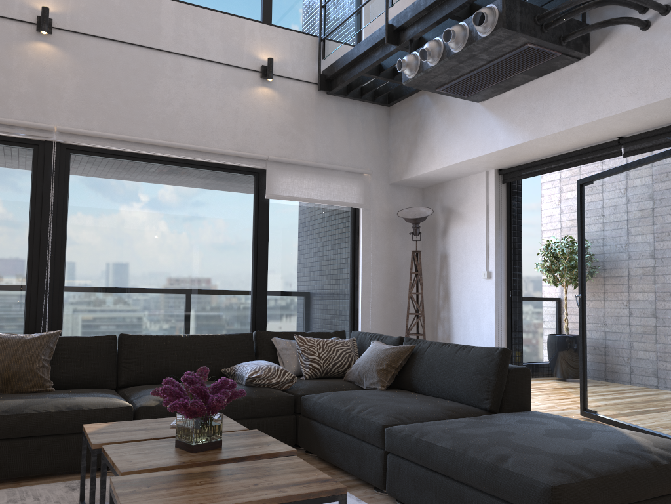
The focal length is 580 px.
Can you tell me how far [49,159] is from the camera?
4173 mm

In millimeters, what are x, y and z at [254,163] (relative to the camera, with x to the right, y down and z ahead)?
(-679, -814, 4874)

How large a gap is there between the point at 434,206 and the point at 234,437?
361cm

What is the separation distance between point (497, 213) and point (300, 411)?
238 cm

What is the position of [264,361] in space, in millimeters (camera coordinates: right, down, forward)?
(-487, 686, 3982)

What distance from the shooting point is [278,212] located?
506 centimetres

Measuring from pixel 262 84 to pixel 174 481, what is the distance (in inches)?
151

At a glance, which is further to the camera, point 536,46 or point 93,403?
point 536,46

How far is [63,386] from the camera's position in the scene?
3.62 meters

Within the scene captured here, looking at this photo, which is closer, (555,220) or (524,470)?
(524,470)

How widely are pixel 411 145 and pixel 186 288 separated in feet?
7.65

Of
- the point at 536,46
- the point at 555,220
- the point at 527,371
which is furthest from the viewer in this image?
the point at 555,220

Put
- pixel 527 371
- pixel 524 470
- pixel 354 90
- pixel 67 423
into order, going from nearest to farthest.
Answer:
1. pixel 524 470
2. pixel 67 423
3. pixel 527 371
4. pixel 354 90

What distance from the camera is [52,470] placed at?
2.97 meters

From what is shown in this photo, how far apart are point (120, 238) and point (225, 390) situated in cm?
262

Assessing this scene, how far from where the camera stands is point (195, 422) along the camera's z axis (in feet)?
7.16

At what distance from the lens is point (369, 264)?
538 centimetres

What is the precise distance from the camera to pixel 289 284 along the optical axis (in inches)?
200

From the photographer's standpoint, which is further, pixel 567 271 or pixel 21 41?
pixel 567 271

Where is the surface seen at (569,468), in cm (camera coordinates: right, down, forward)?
(82, 72, 203)

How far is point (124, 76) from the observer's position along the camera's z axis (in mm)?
4422

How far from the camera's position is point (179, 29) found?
4.65m

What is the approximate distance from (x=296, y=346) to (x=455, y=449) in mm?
2070
